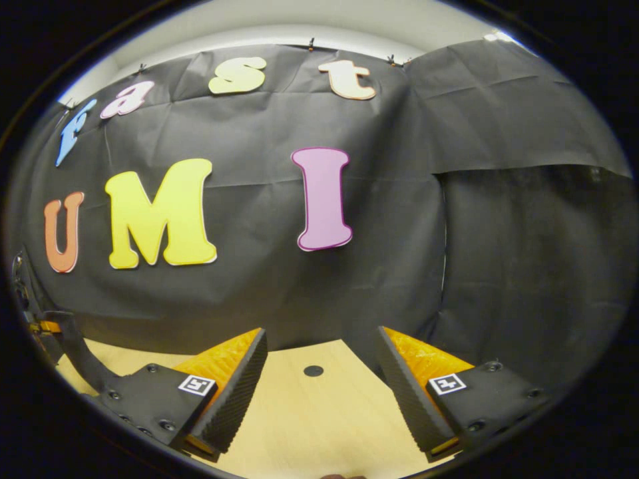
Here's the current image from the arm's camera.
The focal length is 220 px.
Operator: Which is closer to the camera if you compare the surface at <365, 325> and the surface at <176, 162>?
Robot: the surface at <176, 162>
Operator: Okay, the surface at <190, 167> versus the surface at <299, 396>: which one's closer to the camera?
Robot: the surface at <299, 396>
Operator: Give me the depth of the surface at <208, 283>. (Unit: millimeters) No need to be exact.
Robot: 514 mm
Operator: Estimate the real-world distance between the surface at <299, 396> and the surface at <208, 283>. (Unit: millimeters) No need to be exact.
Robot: 416 mm
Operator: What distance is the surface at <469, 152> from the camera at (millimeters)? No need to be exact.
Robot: 540 mm
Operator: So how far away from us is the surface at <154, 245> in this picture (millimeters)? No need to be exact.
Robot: 449 mm
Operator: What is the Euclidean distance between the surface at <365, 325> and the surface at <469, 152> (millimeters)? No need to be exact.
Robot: 793 mm
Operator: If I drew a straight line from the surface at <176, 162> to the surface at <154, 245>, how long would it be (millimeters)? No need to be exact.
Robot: 268 mm
